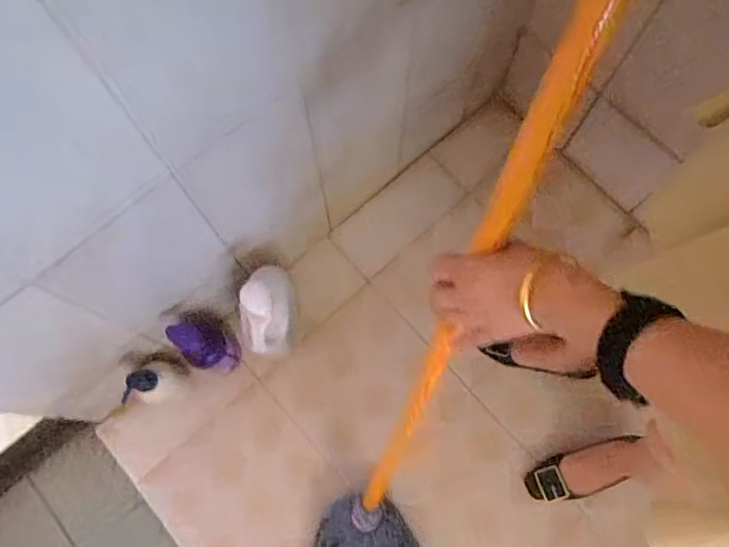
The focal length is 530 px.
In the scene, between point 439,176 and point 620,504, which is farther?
point 439,176

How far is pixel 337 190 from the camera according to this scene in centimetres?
101.1

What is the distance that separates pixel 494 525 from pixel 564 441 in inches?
8.00

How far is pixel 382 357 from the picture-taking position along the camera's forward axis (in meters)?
1.061

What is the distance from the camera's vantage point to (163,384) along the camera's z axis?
3.090ft

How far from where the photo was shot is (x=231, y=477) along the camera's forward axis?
1.002 meters

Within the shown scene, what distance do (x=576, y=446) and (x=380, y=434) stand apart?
0.369 m

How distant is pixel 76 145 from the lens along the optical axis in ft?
1.732

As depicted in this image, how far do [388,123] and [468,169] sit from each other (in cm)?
30.5

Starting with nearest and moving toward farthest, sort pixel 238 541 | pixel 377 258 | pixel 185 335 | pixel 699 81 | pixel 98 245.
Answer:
pixel 98 245, pixel 699 81, pixel 185 335, pixel 238 541, pixel 377 258

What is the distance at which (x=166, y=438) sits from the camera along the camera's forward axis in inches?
40.44

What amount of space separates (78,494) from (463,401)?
0.788 m

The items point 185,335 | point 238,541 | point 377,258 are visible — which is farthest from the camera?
point 377,258

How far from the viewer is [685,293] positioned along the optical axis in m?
0.493

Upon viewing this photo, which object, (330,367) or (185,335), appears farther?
(330,367)

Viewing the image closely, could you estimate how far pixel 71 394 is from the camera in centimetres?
84.8

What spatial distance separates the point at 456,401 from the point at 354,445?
8.55 inches

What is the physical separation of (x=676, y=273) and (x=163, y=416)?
0.915 m

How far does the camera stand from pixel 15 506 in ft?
3.637

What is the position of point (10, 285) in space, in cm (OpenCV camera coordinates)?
(-38.4, 1.3, 57.1)

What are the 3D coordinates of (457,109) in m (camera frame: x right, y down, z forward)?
(0.195, -0.343, 1.107)

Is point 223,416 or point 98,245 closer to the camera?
point 98,245

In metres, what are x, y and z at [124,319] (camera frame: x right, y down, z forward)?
(-0.369, 0.071, 0.809)
